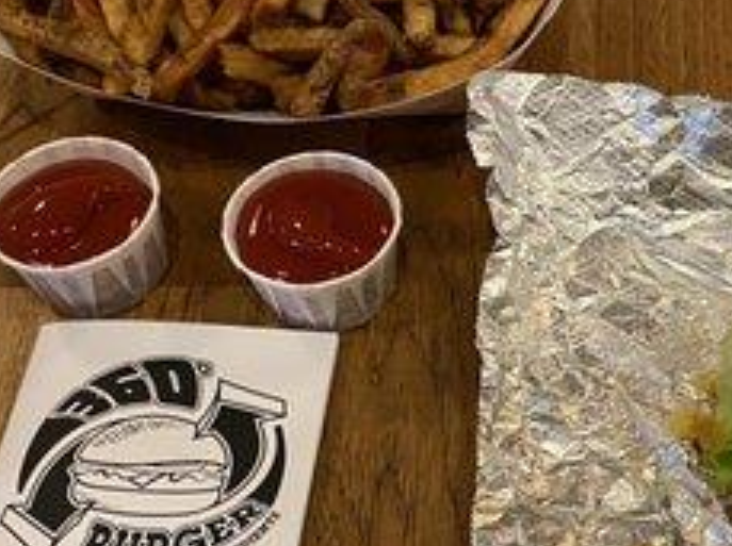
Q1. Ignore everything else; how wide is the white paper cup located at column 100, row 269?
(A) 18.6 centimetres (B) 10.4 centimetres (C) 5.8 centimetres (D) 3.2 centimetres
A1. C

